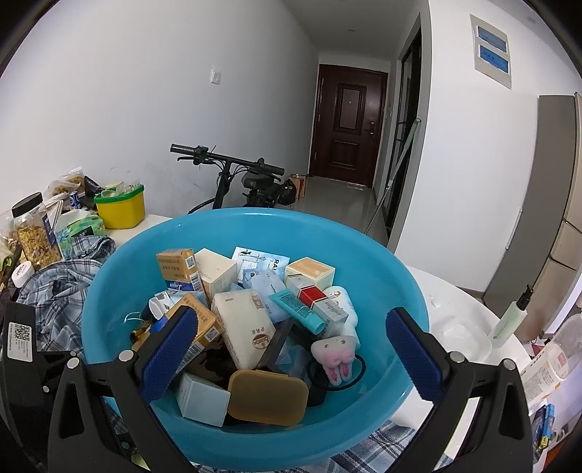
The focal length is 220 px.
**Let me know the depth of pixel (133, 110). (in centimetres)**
62.6

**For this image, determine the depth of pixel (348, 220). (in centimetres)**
258.2

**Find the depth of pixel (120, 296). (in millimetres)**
183

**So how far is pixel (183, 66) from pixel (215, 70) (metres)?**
0.285

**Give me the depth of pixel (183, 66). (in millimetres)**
761

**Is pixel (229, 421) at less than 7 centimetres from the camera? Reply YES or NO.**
NO

